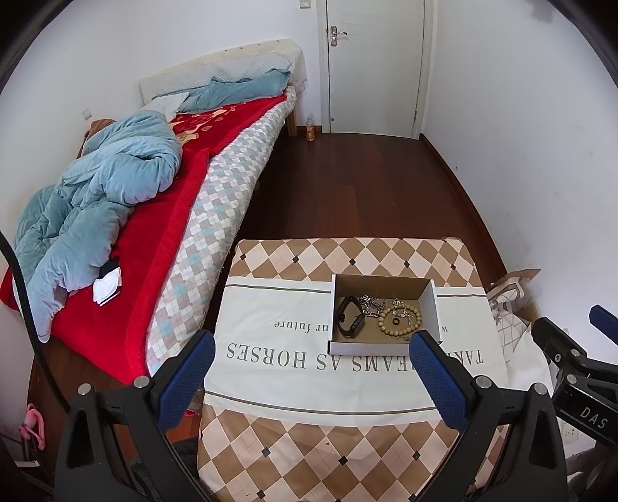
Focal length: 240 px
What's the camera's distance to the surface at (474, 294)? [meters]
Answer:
Roughly 0.433 meters.
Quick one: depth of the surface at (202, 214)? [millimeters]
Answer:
Roughly 596 millimeters.
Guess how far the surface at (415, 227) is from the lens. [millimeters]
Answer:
Roughly 1189 millimeters.
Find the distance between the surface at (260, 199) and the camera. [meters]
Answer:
Roughly 1.381 meters.
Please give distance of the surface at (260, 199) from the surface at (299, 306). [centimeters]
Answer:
Roughly 108.2 centimeters.
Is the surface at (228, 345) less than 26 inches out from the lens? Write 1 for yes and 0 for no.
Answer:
1
